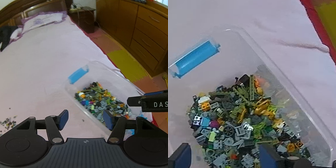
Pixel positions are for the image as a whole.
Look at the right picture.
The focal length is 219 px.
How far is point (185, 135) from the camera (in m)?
0.446
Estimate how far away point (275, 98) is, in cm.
41.1
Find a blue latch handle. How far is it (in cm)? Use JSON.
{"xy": [196, 59], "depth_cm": 39.4}
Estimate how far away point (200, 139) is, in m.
0.378
